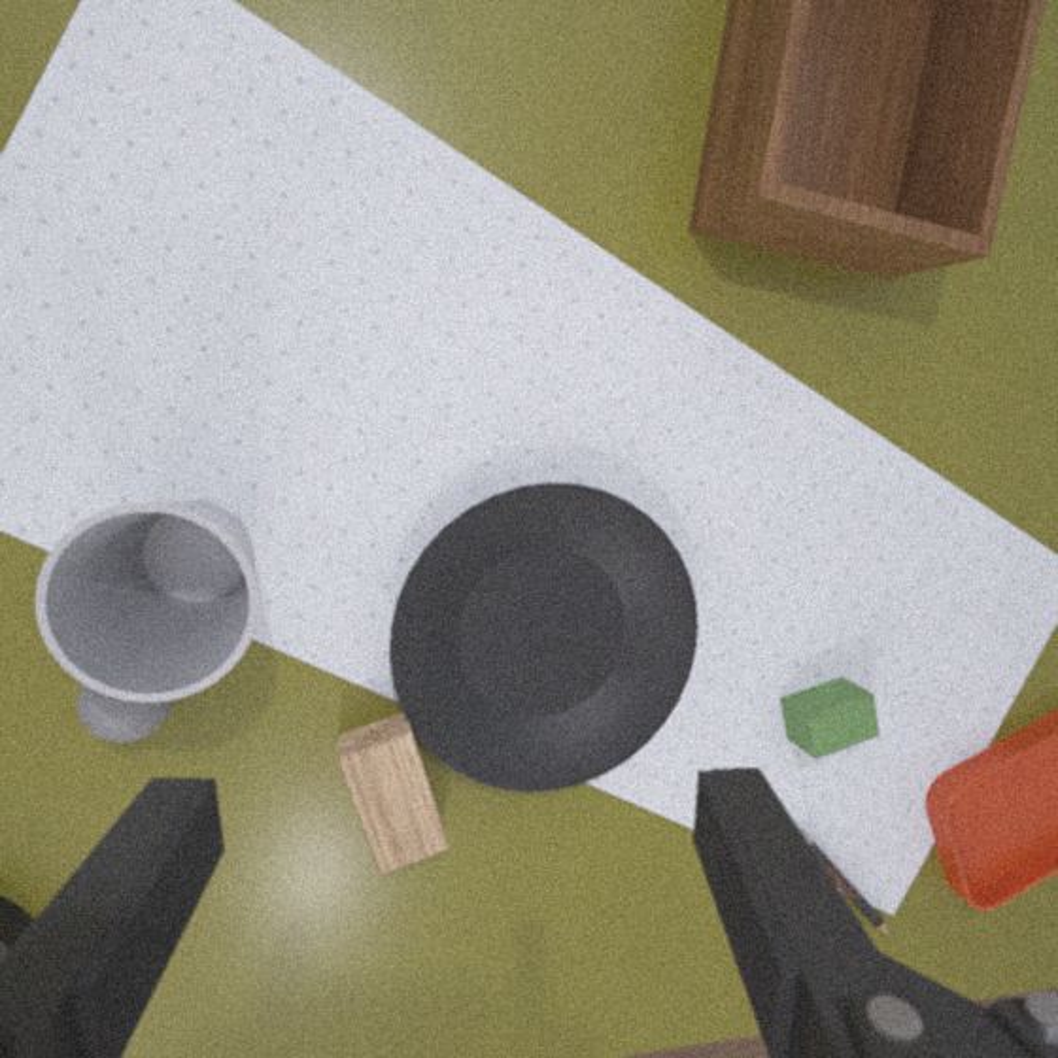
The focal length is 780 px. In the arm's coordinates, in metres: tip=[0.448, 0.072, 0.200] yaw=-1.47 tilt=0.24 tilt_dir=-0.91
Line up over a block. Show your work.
Block: at (392, 792)
Going straight down, the gripper lands at: (372, 526)
Offset right in the picture ≈ 0.005 m
Offset up in the picture ≈ -0.124 m
Picture right, in the arm's axes = (cos(yaw), sin(yaw)) = (cos(-1.47), sin(-1.47)) = (0.101, -0.995)
Picture up, in the arm's axes = (-sin(yaw), cos(yaw)) = (0.995, 0.101)
Move = offset right * picture right + offset up * picture up = 0.005 * (0.101, -0.995) + (-0.124) * (0.995, 0.101) = (-0.123, -0.017) m
New position = tip + move = (0.448, 0.072) + (-0.123, -0.017) = (0.325, 0.055) m
Length of the move = sqrt((-0.123)^2 + (-0.017)^2) = 0.124 m
Lined up already (within 0.02 m)? 0.124 >= 0.02, so no
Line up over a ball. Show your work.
Ball: at (119, 715)
Going straight down, the gripper lands at: (372, 526)
Offset right in the picture ≈ -0.109 m
Offset up in the picture ≈ -0.070 m
Picture right, in the arm's axes = (cos(yaw), sin(yaw)) = (cos(-1.47), sin(-1.47)) = (0.101, -0.995)
Picture up, in the arm's axes = (-sin(yaw), cos(yaw)) = (0.995, 0.101)
Move = offset right * picture right + offset up * picture up = -0.109 * (0.101, -0.995) + (-0.070) * (0.995, 0.101) = (-0.081, 0.101) m
New position = tip + move = (0.448, 0.072) + (-0.081, 0.101) = (0.367, 0.173) m
Length of the move = sqrt((-0.081)^2 + 0.101^2) = 0.129 m
Lined up already (within 0.02 m)? 0.129 >= 0.02, so no
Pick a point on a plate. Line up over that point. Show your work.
Plate: at (543, 637)
Going straight down, the gripper lands at: (372, 526)
Offset right in the picture ≈ 0.085 m
Offset up in the picture ≈ -0.061 m
Picture right, in the arm's axes = (cos(yaw), sin(yaw)) = (cos(-1.47), sin(-1.47)) = (0.101, -0.995)
Picture up, in the arm's axes = (-sin(yaw), cos(yaw)) = (0.995, 0.101)
Move = offset right * picture right + offset up * picture up = 0.085 * (0.101, -0.995) + (-0.061) * (0.995, 0.101) = (-0.052, -0.091) m
New position = tip + move = (0.448, 0.072) + (-0.052, -0.091) = (0.396, -0.019) m
Length of the move = sqrt((-0.052)^2 + (-0.091)^2) = 0.105 m
Lined up already (within 0.02 m)? 0.105 >= 0.02, so no
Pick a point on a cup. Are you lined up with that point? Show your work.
Cup: at (150, 599)
Going straight down, the gripper lands at: (372, 526)
Offset right in the picture ≈ -0.097 m
Offset up in the picture ≈ -0.025 m
Picture right, in the arm's axes = (cos(yaw), sin(yaw)) = (cos(-1.47), sin(-1.47)) = (0.101, -0.995)
Picture up, in the arm's axes = (-sin(yaw), cos(yaw)) = (0.995, 0.101)
Move = offset right * picture right + offset up * picture up = -0.097 * (0.101, -0.995) + (-0.025) * (0.995, 0.101) = (-0.035, 0.094) m
New position = tip + move = (0.448, 0.072) + (-0.035, 0.094) = (0.413, 0.166) m
Length of the move = sqrt((-0.035)^2 + 0.094^2) = 0.100 m
Lined up (within 0.02 m)? 0.100 >= 0.02, so no
